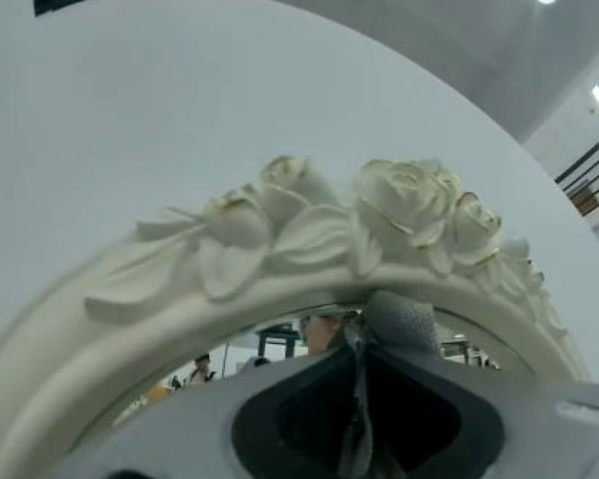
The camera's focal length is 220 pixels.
Question: Tell me how far into the scene the grey cloth at (x=400, y=326) sits, measured from the camera.
[A] 97 mm
[B] 50 mm
Answer: A

Question: Where along the depth axis is the spot at (x=192, y=342), counting from the camera?
[A] 162 mm
[B] 37 mm
[C] 77 mm
[D] 18 mm
Answer: C

Question: Let me know the depth of the spot at (x=218, y=202).
[A] 42 mm
[B] 83 mm
[C] 21 mm
[D] 167 mm
Answer: B

Question: How far is the spot at (x=350, y=205) from me, looking through this camera?
[A] 97 mm
[B] 31 mm
[C] 173 mm
[D] 55 mm
Answer: A

